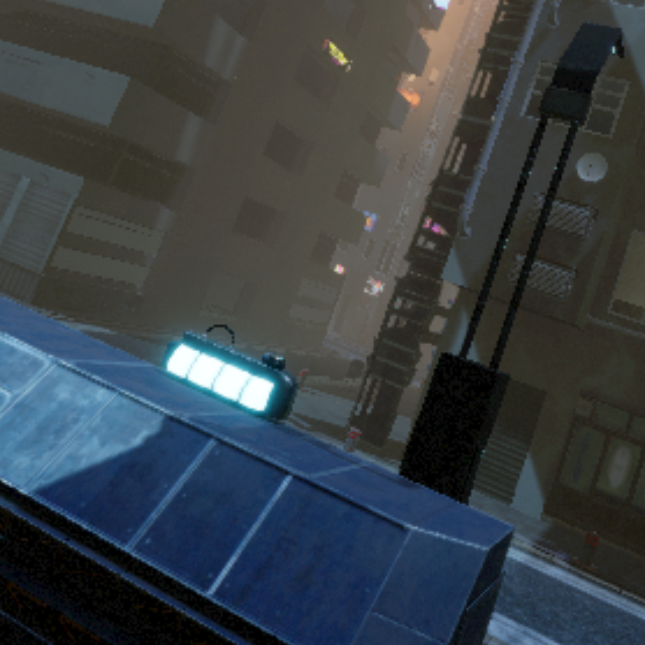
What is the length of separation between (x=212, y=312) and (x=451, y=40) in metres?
27.6

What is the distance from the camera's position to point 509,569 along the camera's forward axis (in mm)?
12147

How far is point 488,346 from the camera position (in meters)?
16.6

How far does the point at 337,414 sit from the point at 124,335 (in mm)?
6174

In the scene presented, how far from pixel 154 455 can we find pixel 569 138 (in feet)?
15.0

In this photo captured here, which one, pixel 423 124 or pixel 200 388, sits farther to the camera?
pixel 423 124

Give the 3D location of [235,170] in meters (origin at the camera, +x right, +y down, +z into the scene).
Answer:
(-2.88, -5.34, 25.93)

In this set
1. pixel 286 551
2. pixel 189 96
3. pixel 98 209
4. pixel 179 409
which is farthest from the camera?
pixel 189 96

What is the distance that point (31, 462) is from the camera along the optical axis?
19.7 feet

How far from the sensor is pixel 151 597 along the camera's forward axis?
5197mm

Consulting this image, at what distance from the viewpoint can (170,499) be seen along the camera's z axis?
5.61m

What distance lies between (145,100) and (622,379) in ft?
48.8

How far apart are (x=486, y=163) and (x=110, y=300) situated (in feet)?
42.2

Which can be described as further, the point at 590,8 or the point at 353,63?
the point at 353,63

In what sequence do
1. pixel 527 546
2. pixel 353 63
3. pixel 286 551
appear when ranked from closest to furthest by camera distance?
pixel 286 551 → pixel 527 546 → pixel 353 63

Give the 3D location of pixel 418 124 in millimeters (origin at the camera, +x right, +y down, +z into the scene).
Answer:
(6244, -12884, 46434)

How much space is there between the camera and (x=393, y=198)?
46730 mm

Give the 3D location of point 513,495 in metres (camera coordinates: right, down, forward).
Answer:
(4.16, 3.60, 16.23)

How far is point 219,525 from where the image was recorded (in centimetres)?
543

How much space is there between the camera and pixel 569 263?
1451 centimetres

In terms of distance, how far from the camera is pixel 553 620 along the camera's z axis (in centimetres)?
1056

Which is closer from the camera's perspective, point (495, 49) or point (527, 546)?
point (527, 546)

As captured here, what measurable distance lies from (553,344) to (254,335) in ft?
55.0
